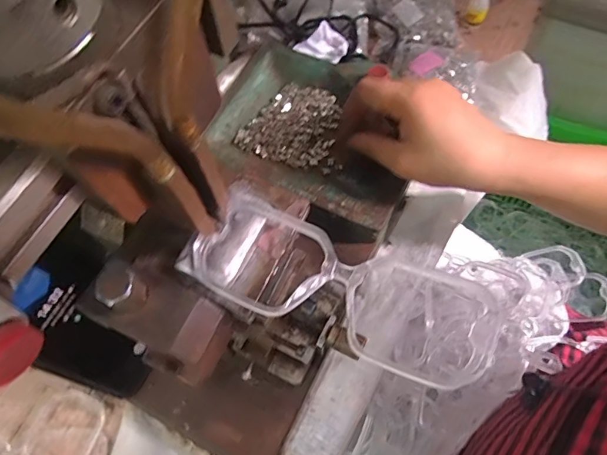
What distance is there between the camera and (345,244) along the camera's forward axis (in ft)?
1.301

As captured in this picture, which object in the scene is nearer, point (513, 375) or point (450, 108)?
point (450, 108)

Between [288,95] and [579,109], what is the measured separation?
1.285 m

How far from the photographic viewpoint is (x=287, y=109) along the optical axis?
455 millimetres

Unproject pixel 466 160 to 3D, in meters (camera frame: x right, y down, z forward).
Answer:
(0.124, -0.051, 0.332)

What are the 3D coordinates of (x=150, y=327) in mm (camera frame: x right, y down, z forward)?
(-74, 48, 212)

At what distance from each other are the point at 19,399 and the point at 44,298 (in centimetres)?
19.8

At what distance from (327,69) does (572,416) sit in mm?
388

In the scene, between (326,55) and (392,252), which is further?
(326,55)

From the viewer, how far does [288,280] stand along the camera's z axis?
0.984 ft

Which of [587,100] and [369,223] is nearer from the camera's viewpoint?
[369,223]

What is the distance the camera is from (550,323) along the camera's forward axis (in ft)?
1.661

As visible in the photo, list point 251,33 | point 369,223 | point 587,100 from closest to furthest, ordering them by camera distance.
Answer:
1. point 369,223
2. point 251,33
3. point 587,100

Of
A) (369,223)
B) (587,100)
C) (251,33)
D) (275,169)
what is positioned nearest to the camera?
(369,223)

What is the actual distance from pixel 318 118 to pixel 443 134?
0.155 meters

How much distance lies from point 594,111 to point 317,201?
1.362 metres

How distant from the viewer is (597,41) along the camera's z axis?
1624 mm

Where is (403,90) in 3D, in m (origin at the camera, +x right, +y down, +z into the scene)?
(0.078, -0.107, 0.342)

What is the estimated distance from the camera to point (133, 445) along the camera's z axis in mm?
371

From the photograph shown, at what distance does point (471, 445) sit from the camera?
345 millimetres

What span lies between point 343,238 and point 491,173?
135mm

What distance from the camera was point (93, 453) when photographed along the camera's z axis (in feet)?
1.256

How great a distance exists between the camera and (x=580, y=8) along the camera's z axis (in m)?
1.712
